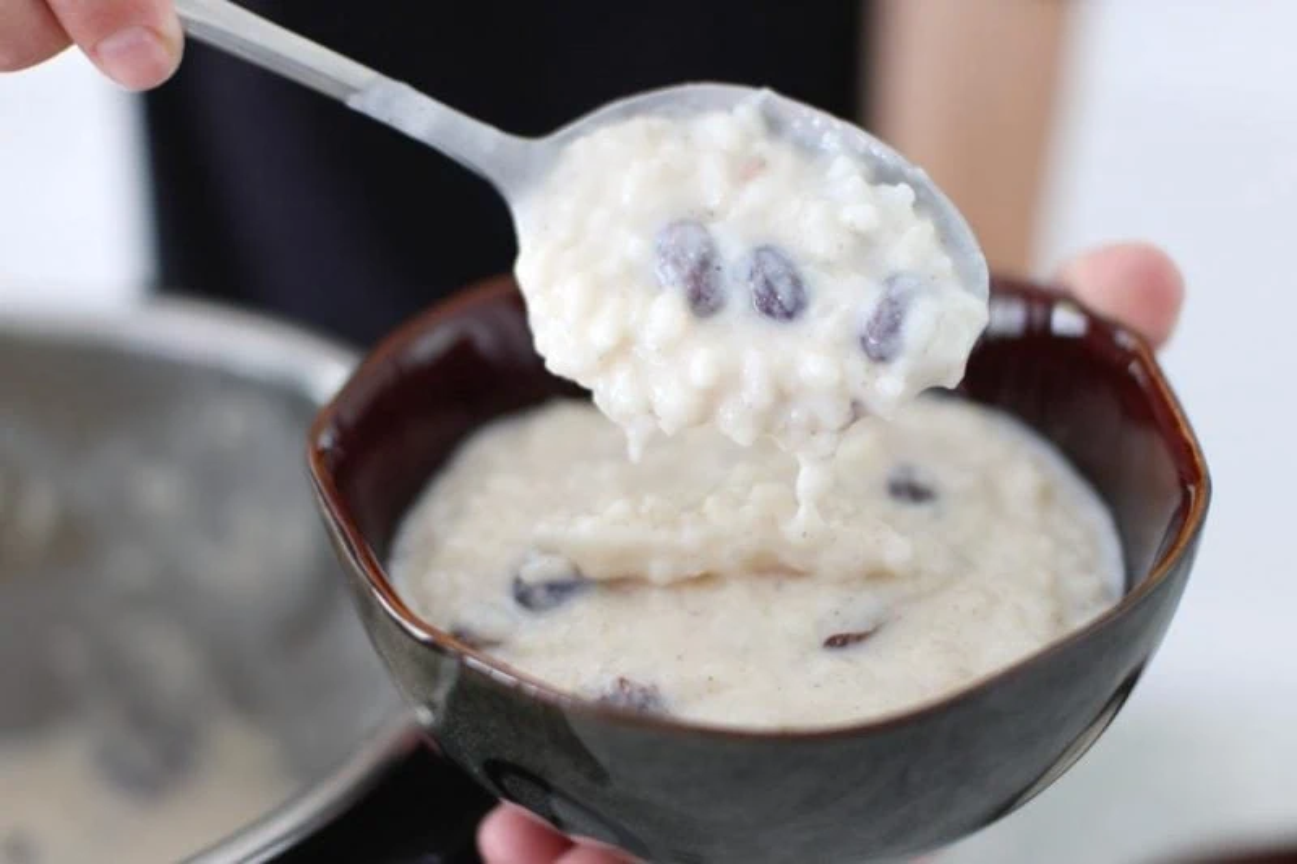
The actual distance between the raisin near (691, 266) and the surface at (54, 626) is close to 8.5 inches.
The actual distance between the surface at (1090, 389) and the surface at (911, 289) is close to 2.2 inches.
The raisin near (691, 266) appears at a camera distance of 14.5 inches.
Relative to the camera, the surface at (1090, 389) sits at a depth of 15.9 inches.
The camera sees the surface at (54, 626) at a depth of 20.7 inches.
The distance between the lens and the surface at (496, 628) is 14.7 inches.
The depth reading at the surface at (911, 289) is 14.3 inches.
